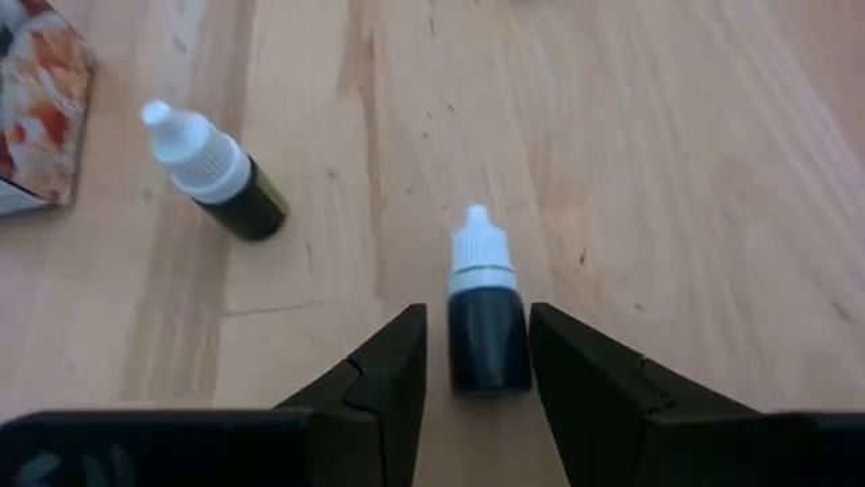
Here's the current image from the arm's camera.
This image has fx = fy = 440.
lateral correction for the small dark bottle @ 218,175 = left
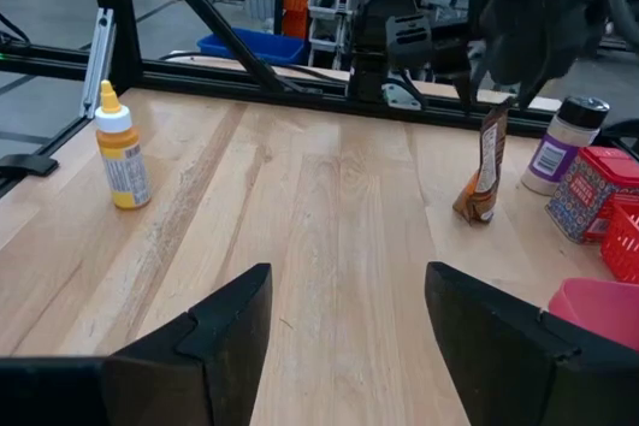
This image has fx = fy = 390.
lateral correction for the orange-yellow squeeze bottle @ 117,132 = left
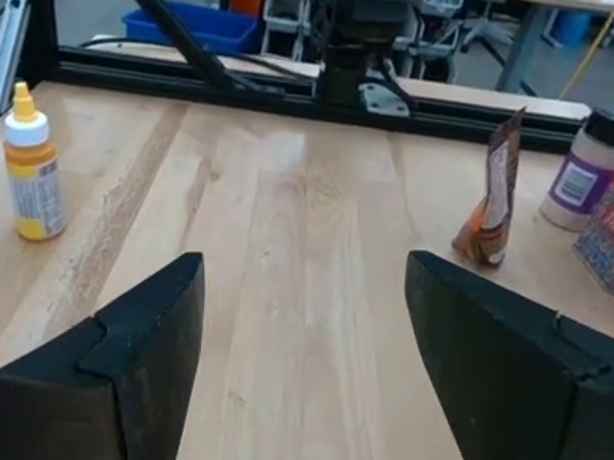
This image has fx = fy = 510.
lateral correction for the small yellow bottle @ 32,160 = left
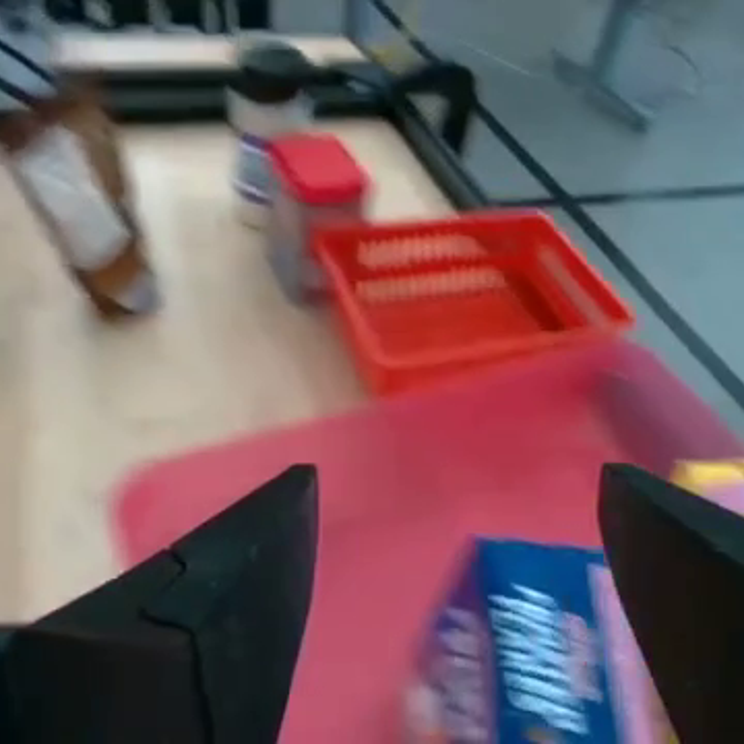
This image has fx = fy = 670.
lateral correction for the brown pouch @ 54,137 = left
